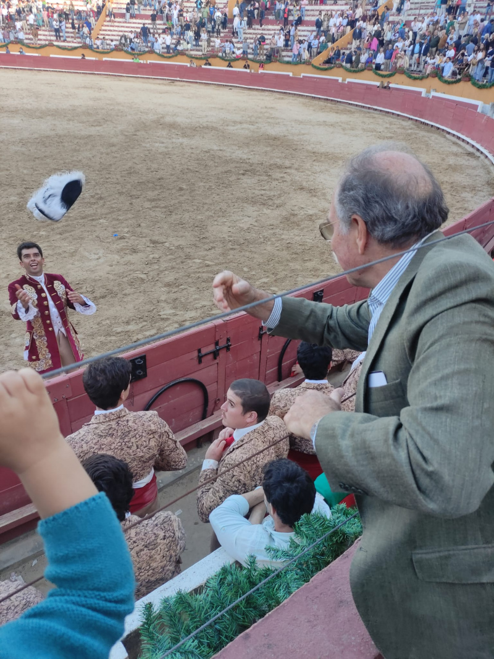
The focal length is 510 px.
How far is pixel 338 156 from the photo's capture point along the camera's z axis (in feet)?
39.5

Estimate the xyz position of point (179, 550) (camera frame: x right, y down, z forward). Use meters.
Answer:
(-0.29, 0.96, 2.20)

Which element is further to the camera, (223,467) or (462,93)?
(462,93)

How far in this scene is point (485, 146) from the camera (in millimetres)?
13453

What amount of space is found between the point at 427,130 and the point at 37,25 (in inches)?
1057

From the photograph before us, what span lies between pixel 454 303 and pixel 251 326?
303 centimetres

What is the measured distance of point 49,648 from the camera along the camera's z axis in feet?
2.09

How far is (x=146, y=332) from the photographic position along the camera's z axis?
5215mm

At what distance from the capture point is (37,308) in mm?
4051

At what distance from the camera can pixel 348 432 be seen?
95 centimetres

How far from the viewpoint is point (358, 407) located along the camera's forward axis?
112 cm

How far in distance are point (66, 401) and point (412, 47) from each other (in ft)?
72.9

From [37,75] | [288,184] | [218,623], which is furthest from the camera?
[37,75]

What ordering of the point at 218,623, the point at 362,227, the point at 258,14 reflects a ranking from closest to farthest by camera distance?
the point at 362,227, the point at 218,623, the point at 258,14

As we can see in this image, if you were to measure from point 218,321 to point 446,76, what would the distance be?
18284 mm

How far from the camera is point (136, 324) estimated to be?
17.6 ft

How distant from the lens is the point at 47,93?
61.0 feet

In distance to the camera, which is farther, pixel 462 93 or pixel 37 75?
pixel 37 75

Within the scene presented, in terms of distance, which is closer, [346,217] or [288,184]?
[346,217]

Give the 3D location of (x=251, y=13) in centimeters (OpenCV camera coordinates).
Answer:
(26, -1774, 2838)

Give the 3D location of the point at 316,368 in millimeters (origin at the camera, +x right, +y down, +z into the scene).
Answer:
(424, 239, 3082)

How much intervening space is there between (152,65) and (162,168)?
17.6 metres

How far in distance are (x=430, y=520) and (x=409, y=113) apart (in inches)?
754
